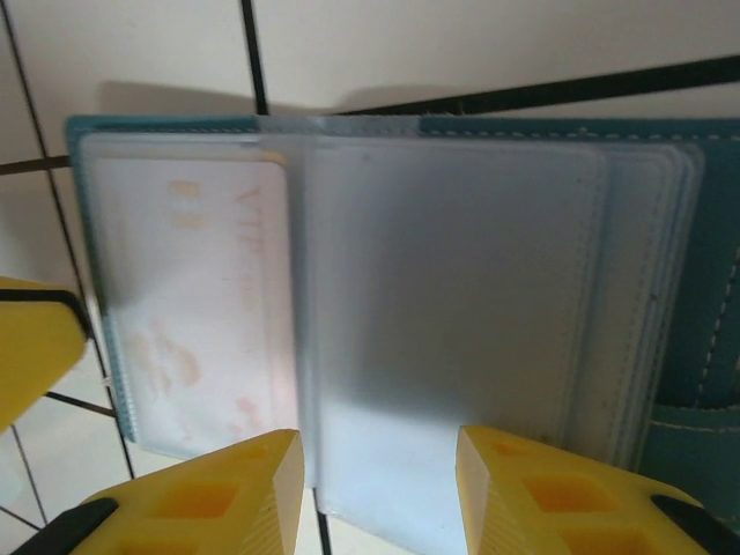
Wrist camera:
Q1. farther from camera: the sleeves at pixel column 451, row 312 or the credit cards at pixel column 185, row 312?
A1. credit cards

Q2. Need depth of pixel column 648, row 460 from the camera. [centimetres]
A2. 8.7

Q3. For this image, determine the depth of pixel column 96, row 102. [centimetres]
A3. 13.7

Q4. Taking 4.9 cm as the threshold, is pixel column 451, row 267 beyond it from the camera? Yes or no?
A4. Yes

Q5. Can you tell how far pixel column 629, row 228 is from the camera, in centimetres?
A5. 7.7

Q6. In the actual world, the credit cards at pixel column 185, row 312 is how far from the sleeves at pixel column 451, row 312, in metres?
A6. 0.074

